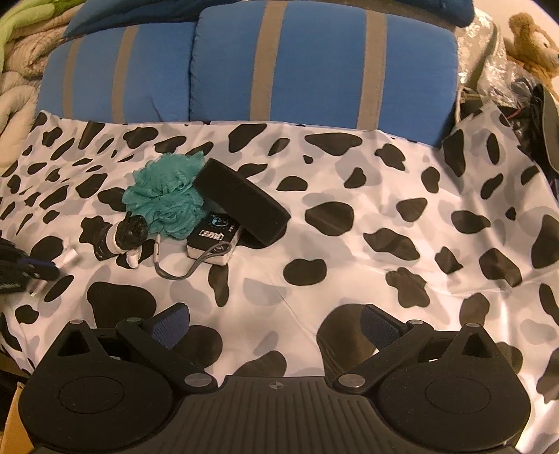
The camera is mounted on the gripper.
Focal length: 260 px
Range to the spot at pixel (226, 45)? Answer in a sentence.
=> In this image, the depth of the spot at pixel (226, 45) is roughly 17.1 inches.
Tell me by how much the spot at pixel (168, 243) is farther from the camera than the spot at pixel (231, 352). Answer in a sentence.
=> Seen from the camera, the spot at pixel (168, 243) lies further off than the spot at pixel (231, 352) by about 4.0 inches.
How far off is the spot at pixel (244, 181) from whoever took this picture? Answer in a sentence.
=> By my estimate, the spot at pixel (244, 181) is 11.9 inches from the camera.
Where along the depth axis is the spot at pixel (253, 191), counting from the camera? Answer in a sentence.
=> From the viewpoint of this photo, the spot at pixel (253, 191) is 11.8 inches away.
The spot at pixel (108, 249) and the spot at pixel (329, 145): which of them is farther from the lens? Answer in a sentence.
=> In this photo, of the spot at pixel (108, 249) and the spot at pixel (329, 145), the more distant one is the spot at pixel (329, 145).
